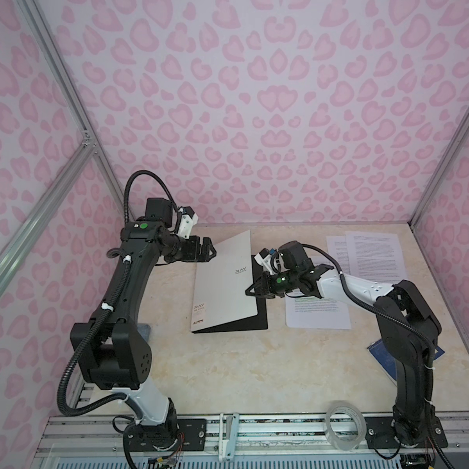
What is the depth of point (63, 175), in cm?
80.6
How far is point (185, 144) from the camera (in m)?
0.984
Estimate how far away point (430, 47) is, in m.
0.787
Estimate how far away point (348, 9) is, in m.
0.733
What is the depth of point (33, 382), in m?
0.727
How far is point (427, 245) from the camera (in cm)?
119.9
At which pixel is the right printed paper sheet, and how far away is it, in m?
(369, 254), 1.131 m
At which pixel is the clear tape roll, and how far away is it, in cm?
(341, 444), 71.6 cm
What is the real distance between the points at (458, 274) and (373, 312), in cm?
71.2
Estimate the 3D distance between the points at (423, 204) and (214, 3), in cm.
99.4
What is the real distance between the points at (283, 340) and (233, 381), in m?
0.193
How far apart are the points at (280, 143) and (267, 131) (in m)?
0.063
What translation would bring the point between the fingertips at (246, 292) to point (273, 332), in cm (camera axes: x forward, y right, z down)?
4.8, 8.5, 13.3
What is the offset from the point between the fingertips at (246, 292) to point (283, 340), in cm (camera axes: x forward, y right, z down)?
3.5, 11.5, 15.6
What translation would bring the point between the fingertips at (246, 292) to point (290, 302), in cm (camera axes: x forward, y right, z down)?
11.9, 14.9, 5.1
